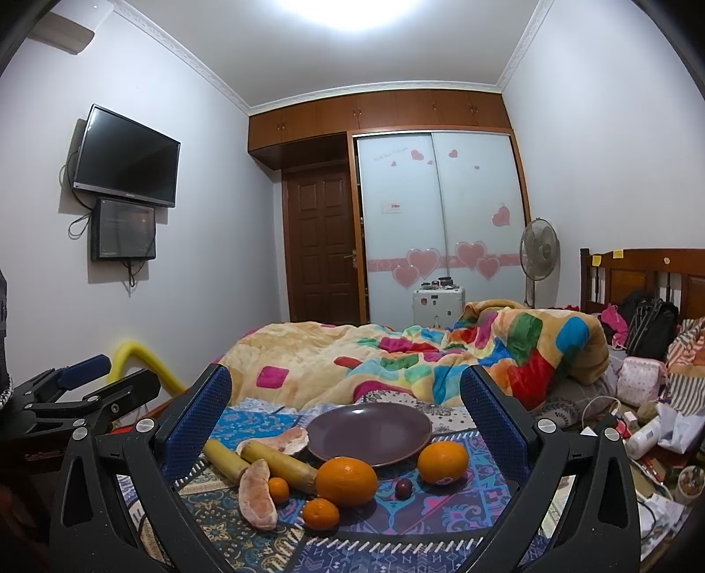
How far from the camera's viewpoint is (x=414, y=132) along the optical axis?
2030mm

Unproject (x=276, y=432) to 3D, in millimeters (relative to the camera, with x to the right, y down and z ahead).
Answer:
(-117, 238, 413)

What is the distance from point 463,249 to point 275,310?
198.5 centimetres

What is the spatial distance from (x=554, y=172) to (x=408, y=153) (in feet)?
4.027

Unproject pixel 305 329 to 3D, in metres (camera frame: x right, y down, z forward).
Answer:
(-0.166, 0.154, 1.129)

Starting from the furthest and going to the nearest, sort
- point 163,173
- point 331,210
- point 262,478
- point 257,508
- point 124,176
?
point 331,210 > point 163,173 > point 124,176 > point 262,478 > point 257,508

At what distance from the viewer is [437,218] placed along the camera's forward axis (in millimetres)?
2092

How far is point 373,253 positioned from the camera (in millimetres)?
2235

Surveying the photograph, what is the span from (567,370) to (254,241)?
2564 millimetres

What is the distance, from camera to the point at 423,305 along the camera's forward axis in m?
1.835

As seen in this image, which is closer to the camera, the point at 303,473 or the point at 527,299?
the point at 303,473

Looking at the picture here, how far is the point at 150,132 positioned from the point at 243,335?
68.42 inches

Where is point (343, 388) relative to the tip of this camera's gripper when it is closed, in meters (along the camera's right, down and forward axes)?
(-0.003, 0.194, 0.497)

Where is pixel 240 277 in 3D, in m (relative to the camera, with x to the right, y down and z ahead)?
(-0.895, -0.131, 2.231)

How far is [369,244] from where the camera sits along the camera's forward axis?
223.7 cm

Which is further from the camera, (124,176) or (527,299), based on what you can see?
(527,299)

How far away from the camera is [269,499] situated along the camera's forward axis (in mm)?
219

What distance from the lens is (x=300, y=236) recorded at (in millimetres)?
2942

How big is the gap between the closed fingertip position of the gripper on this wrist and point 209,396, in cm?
6.6

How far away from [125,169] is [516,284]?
2778 mm

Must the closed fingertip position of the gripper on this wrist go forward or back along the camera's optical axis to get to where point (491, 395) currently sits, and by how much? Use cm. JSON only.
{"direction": "back", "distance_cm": 4.5}

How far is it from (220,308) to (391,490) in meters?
1.936

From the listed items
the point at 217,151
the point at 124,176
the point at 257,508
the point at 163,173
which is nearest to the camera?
the point at 257,508

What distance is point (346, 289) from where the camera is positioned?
2.870m

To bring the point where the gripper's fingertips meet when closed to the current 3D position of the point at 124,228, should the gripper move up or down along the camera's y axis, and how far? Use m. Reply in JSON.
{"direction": "up", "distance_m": 0.346}

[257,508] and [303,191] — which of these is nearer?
[257,508]

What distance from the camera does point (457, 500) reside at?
0.703ft
